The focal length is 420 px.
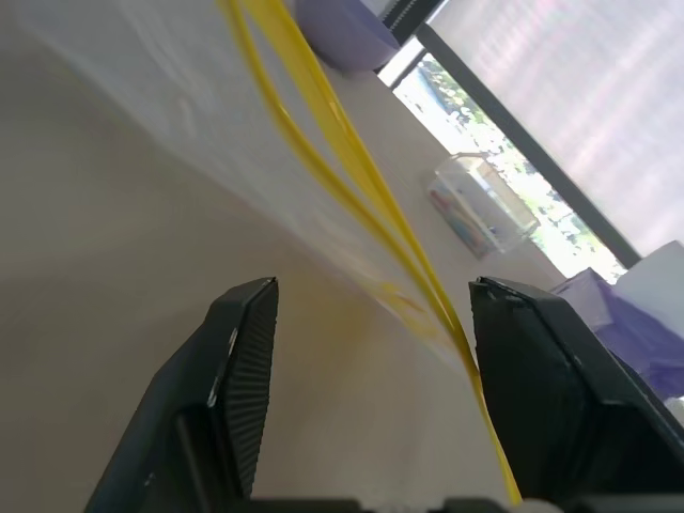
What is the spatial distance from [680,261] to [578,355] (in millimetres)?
362

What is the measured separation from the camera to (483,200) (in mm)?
449

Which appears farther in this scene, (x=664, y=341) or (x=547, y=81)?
(x=547, y=81)

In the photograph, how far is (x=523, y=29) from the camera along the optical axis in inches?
28.37

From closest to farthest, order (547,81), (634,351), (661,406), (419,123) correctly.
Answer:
1. (661,406)
2. (634,351)
3. (419,123)
4. (547,81)

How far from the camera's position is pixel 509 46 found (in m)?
0.735

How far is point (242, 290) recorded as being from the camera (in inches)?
3.48

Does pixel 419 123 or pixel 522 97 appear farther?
pixel 522 97

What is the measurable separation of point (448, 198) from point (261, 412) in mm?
356

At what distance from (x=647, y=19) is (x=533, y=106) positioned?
0.627 ft

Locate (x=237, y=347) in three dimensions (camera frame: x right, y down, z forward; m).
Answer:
(-0.016, 0.015, 0.069)

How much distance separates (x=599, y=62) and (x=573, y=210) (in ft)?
0.796

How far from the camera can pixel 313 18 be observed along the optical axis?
0.435 m

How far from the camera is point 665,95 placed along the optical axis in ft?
2.143

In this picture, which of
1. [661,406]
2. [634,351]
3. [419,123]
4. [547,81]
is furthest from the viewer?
[547,81]

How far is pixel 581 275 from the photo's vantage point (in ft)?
1.306

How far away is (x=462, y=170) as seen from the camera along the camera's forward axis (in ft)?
1.430

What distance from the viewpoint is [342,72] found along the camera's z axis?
0.465 m

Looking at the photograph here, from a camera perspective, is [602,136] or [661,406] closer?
[661,406]

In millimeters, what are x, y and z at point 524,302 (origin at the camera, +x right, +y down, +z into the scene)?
(35, 9, 77)

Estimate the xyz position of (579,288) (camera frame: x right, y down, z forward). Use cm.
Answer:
(22.5, 3.1, 38.7)

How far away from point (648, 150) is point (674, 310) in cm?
44.9

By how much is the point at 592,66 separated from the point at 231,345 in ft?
2.716
